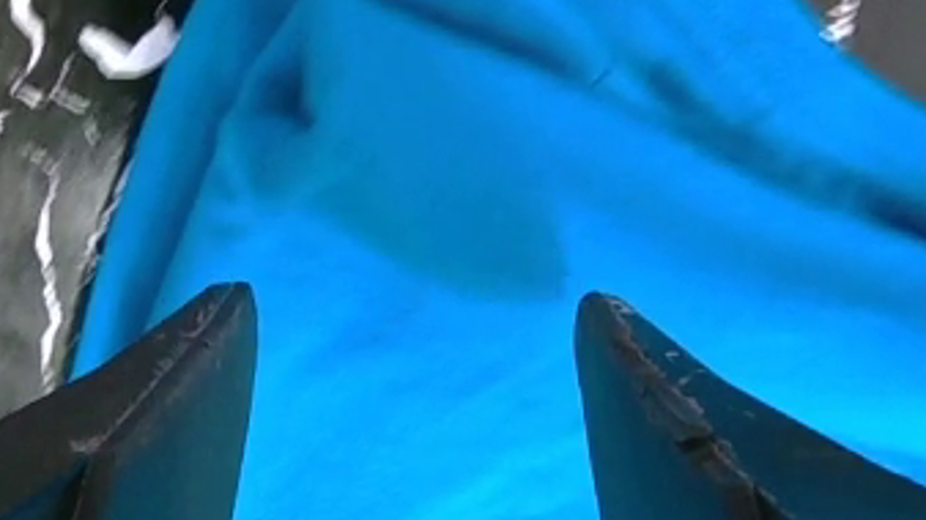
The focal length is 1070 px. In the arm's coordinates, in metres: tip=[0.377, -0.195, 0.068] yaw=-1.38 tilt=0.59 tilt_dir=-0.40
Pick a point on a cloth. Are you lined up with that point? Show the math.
Cloth: at (494, 72)
Where the gripper would land: (345, 216)
Offset right in the image ≈ 0.028 m
Offset up in the image ≈ 0.022 m
Image right, in the arm's axes = (cos(yaw), sin(yaw)) = (cos(-1.38), sin(-1.38)) = (0.190, -0.982)
Image up, in the arm's axes = (-sin(yaw), cos(yaw)) = (0.982, 0.190)
Move = offset right × image right + offset up × image up = 0.028 × (0.190, -0.982) + 0.022 × (0.982, 0.190) = (0.027, -0.023) m
Goal = tip + move = (0.377, -0.195) + (0.027, -0.023) = (0.404, -0.218) m
Distance to move = √(0.027² + (-0.023)²) = 0.035 m
Lined up (within 0.02 m)? 0.035 ≥ 0.02, so no
